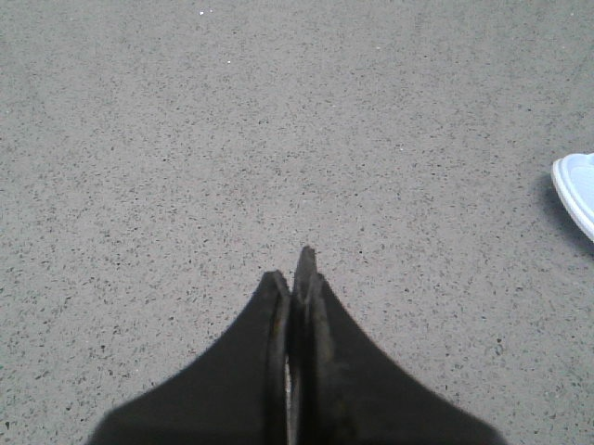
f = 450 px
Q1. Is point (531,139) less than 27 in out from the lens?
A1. yes

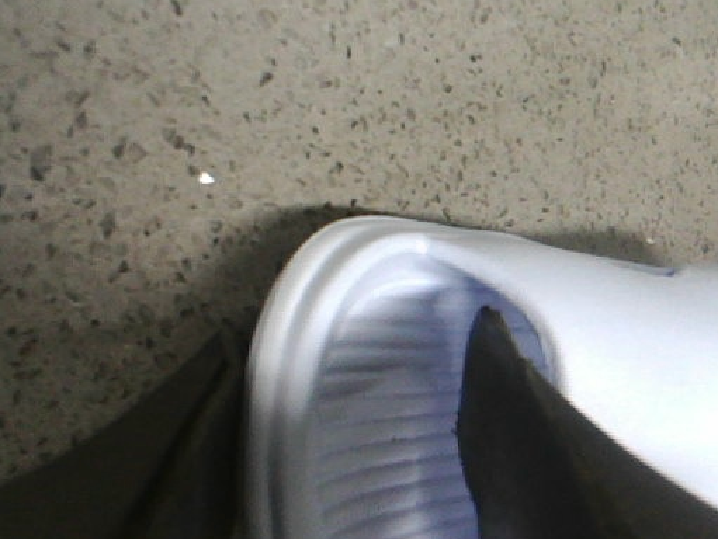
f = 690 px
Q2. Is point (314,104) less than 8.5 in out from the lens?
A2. yes

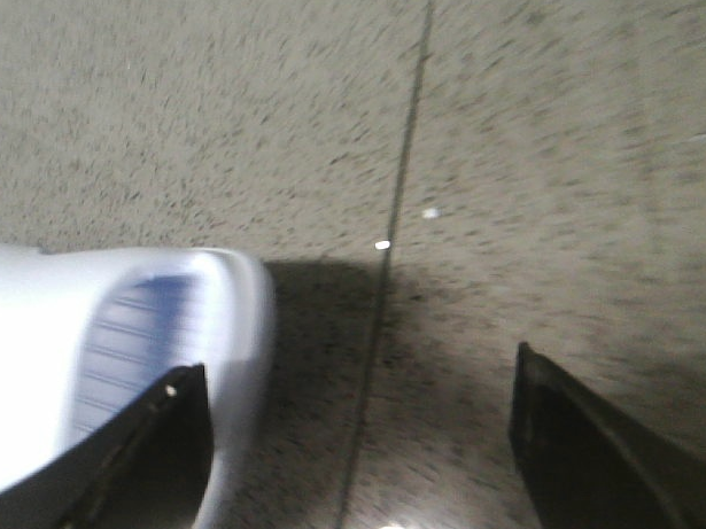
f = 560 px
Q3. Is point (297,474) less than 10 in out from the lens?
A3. yes

